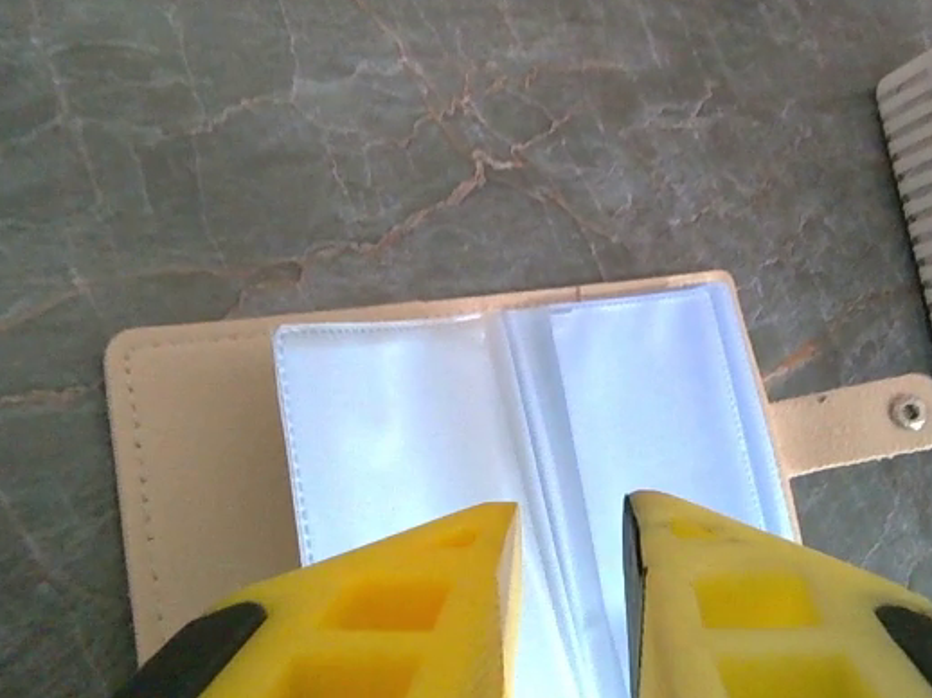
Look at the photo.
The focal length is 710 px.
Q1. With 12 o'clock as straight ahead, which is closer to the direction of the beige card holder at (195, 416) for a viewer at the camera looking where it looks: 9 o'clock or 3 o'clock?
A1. 9 o'clock

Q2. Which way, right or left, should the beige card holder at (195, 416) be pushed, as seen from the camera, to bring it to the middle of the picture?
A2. right

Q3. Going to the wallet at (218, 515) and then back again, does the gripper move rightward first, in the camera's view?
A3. no

